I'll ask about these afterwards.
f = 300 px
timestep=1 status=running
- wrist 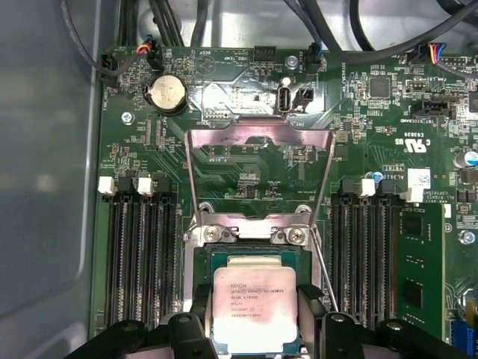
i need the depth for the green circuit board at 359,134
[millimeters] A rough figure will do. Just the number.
169
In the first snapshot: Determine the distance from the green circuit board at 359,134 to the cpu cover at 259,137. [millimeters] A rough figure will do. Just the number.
57
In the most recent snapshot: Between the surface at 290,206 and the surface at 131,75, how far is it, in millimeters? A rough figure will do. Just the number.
120
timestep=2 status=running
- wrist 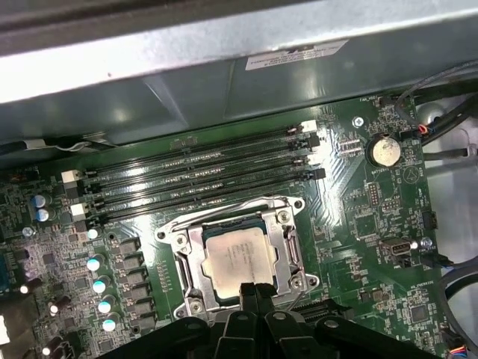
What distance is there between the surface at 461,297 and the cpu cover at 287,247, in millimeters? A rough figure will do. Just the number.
155
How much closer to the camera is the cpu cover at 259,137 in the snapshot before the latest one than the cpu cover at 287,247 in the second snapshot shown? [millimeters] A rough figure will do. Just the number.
29
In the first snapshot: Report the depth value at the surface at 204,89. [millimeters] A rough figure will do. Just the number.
173
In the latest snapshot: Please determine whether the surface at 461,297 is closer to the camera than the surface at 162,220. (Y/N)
N
